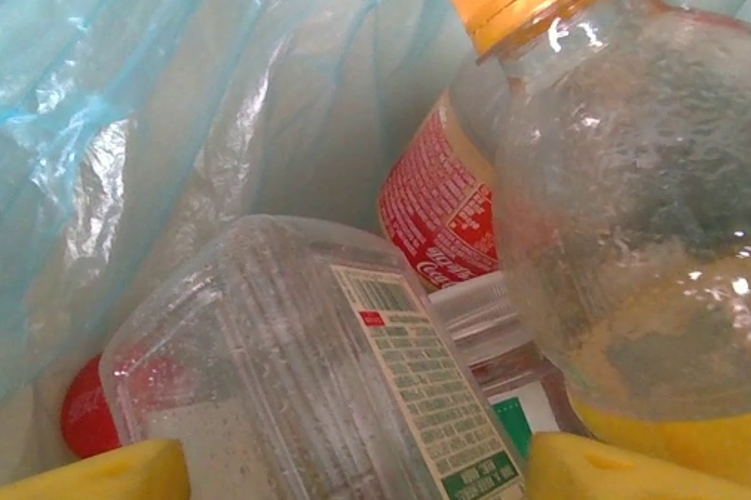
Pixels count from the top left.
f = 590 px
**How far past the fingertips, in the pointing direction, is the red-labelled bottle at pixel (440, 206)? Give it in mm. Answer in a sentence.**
The gripper's remaining advance to be level with the red-labelled bottle at pixel (440, 206) is 79 millimetres.

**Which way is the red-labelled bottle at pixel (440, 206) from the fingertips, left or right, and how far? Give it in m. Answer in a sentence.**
For the fingers to line up with the red-labelled bottle at pixel (440, 206), the hand should shift 0.024 metres to the right.

